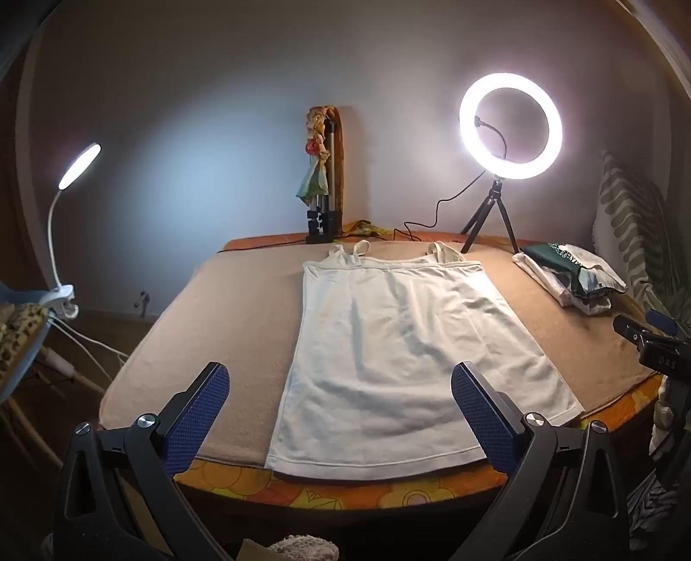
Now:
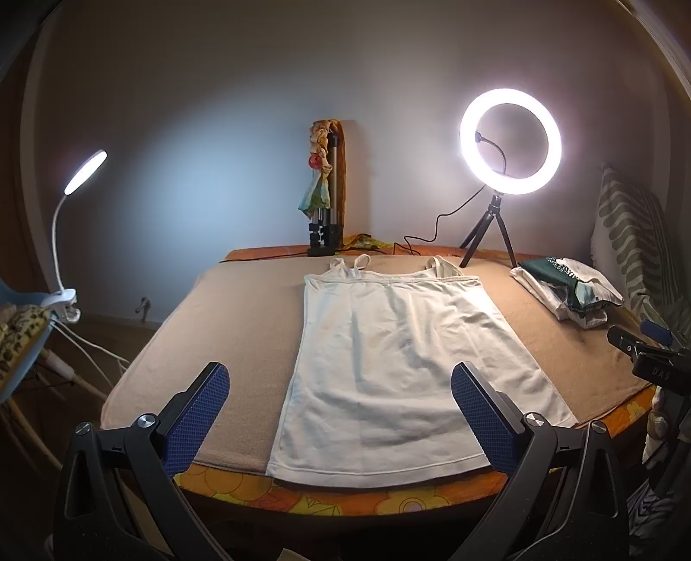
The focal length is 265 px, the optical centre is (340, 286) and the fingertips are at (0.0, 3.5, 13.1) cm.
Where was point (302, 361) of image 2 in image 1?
[300, 350]
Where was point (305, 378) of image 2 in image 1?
[304, 367]
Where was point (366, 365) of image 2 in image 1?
[367, 353]
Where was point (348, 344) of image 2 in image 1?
[348, 332]
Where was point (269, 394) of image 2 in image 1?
[267, 385]
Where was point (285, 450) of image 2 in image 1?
[284, 442]
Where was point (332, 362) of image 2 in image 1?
[332, 351]
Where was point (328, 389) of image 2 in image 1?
[328, 377]
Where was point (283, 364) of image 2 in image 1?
[282, 354]
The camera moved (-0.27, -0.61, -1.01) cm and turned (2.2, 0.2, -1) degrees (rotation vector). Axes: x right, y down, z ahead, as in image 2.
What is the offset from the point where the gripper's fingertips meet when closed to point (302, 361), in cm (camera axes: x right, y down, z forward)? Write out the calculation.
Match in image 1: (300, 350)
Lens distortion: small
With the camera's turn undone = (300, 350) rotated by (-2.2, -0.2, 1) degrees = (297, 360)
Shift in x = 297 − 302 = -5 px, too small to triangulate
Estimated depth ≈ 35.3 cm
Right of the camera ≈ -5.3 cm
Down from the camera ≈ 10.4 cm
From the fingertips = (right, down, depth) − fingertips = (-5.3, 10.4, 35.3) − (0.0, 3.5, 13.1) = (-5.3, 6.9, 22.2) cm
Would closing now pinch that exact spot? no
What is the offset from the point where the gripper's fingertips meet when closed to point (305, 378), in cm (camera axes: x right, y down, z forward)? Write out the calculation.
Match in image 1: (304, 367)
Lens distortion: small
With the camera's turn undone = (304, 367) rotated by (-2.2, -0.2, 1) degrees = (301, 378)
Shift in x = 301 − 305 = -4 px, too small to triangulate
Estimated depth ≈ 32.9 cm
Right of the camera ≈ -4.6 cm
Down from the camera ≈ 12.0 cm
From the fingertips = (right, down, depth) − fingertips = (-4.6, 12.0, 32.9) − (0.0, 3.5, 13.1) = (-4.6, 8.5, 19.8) cm
Would closing now pinch that exact spot? no
